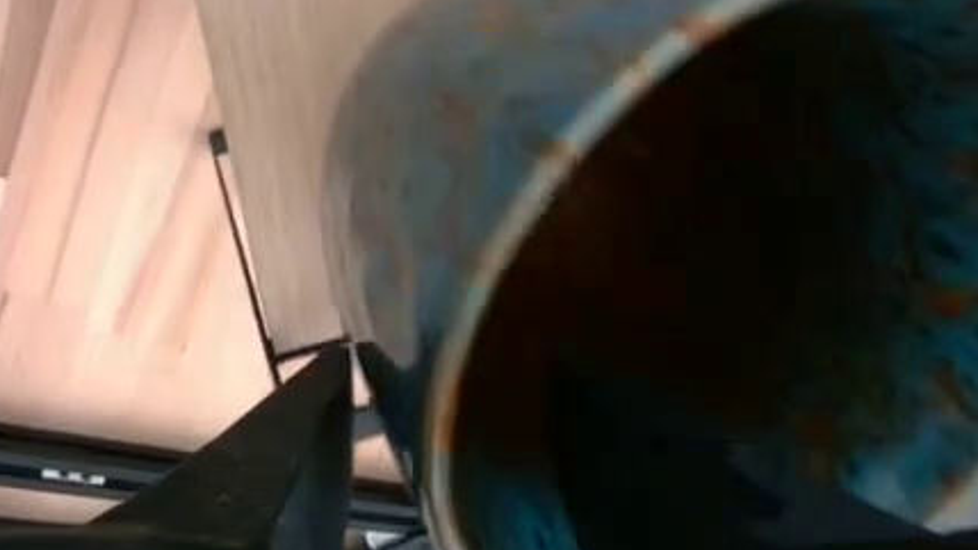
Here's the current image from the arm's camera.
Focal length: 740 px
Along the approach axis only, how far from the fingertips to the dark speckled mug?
1.6 inches
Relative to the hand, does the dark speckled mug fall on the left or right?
right
